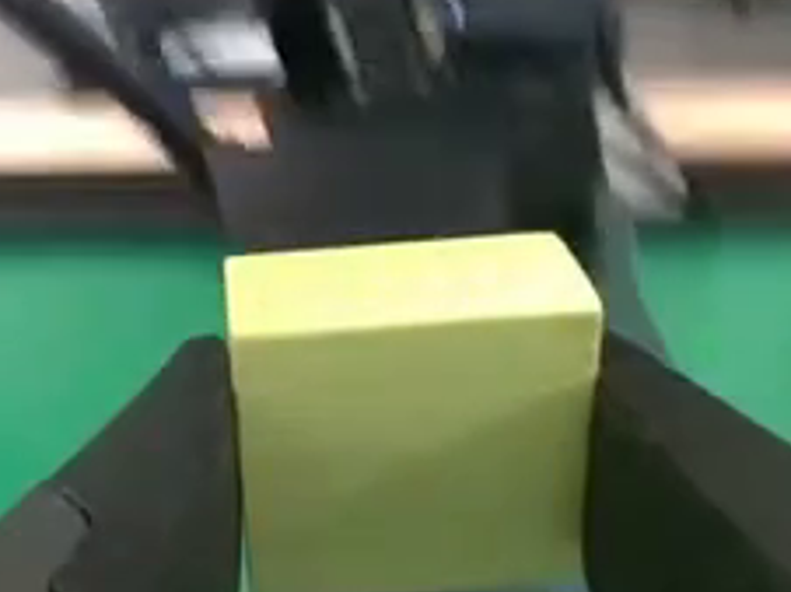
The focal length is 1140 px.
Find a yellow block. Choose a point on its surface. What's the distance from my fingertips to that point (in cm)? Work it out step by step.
Where the fingertips would meet: at (385, 387), depth ≈ 10.9 cm
Yellow block: at (418, 415), depth ≈ 9.5 cm
Forward = object depth - fingertip depth = 9.5 - 10.9 = -1.4 cm
Right of the fingertips ≈ 0.1 cm
Down from the fingertips ≈ 0.0 cm
Distance = √(forward² + right² + down²) = √((-1.4)² + 0.1² + 0.0²) = 1.4 cm
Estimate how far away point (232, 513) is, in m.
0.090
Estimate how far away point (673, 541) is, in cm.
7.6
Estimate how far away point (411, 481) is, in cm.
9.8
